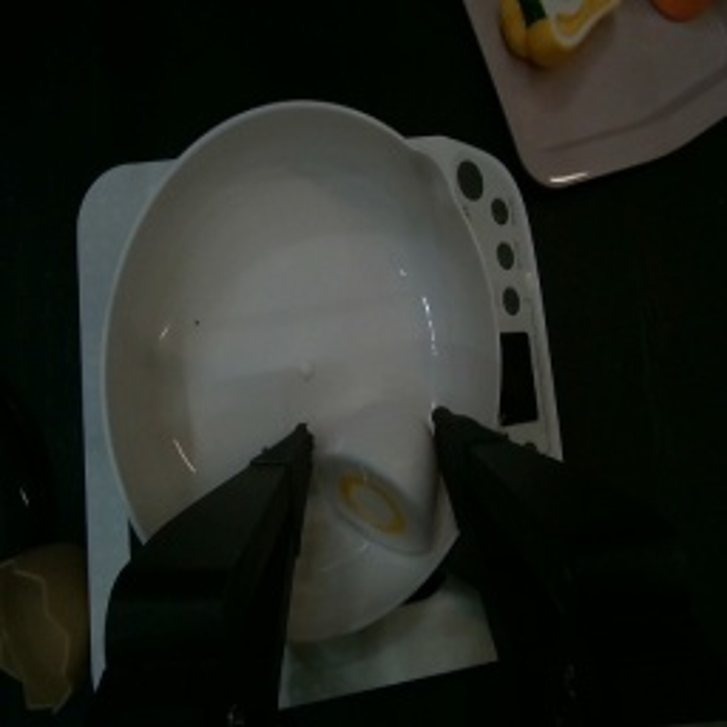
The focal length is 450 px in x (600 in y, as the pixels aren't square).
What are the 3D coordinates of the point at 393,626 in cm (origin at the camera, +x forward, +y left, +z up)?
(15.7, -1.0, -6.9)

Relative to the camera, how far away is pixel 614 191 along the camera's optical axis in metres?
0.22

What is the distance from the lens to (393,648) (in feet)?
0.52

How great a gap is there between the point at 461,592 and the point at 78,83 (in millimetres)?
210

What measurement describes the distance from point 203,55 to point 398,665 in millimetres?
198

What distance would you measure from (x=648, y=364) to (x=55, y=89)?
0.27 m

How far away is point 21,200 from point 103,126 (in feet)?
0.12

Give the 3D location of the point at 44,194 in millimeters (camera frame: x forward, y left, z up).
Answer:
(169, 123, 50)

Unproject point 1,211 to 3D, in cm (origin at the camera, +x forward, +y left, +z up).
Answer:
(16.6, 13.7, 4.4)

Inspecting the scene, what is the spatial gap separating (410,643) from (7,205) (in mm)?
193

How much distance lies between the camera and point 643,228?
0.22 metres

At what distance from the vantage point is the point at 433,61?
208mm

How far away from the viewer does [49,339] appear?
0.537 ft

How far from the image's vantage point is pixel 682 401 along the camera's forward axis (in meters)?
0.21

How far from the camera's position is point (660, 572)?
0.07 metres

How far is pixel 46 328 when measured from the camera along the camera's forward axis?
164mm

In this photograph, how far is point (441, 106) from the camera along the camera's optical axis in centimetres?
20.5

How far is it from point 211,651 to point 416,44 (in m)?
0.21
